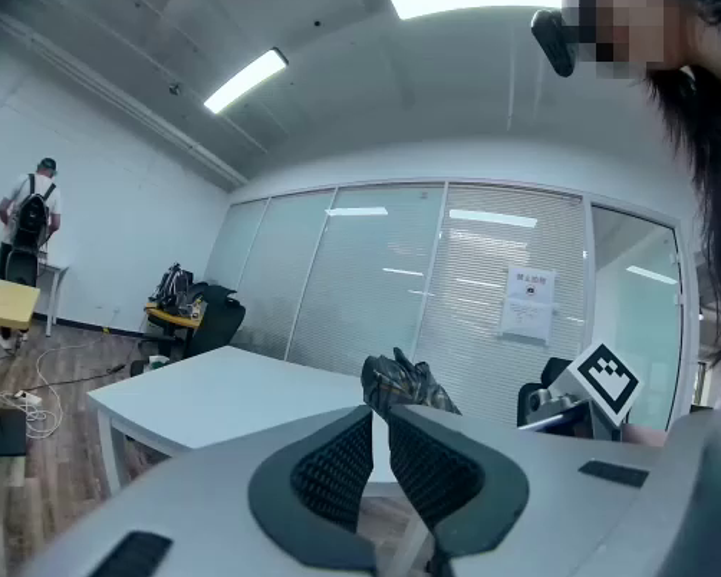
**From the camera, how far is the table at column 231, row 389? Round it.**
68 cm.

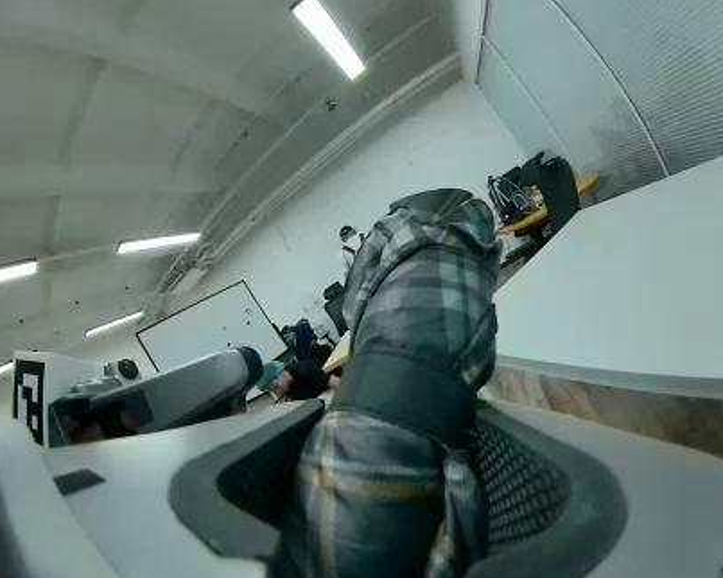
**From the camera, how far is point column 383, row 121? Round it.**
338 cm.

